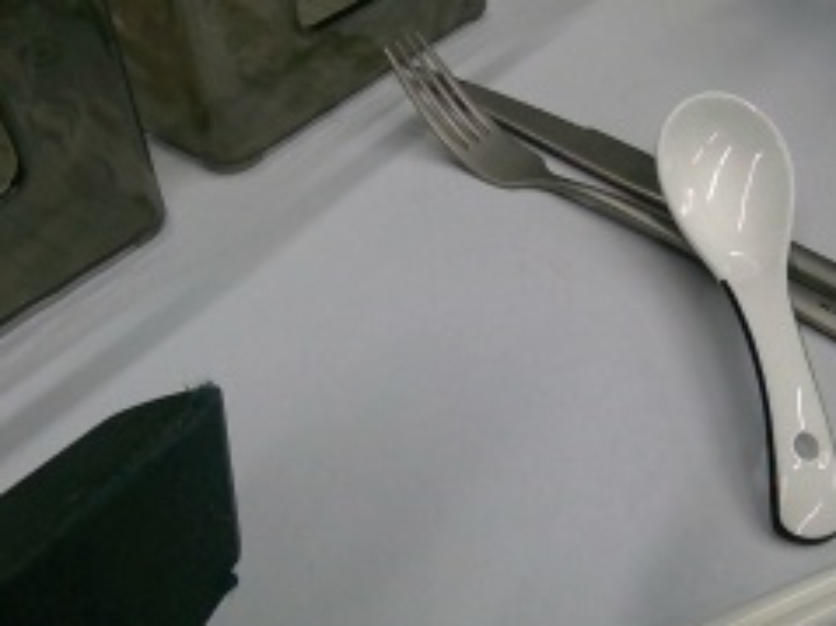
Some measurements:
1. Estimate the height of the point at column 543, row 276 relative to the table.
0.0 in
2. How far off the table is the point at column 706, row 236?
0.7 in
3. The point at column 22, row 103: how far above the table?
2.0 in
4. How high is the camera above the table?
5.8 in
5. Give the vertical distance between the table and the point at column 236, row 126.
0.7 in
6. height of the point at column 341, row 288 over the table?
0.0 in
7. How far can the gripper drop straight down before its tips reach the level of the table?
2.3 in
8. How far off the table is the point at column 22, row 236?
0.9 in
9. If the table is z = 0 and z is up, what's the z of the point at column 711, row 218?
0.8 in
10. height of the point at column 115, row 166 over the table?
1.1 in
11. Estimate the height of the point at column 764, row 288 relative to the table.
0.7 in
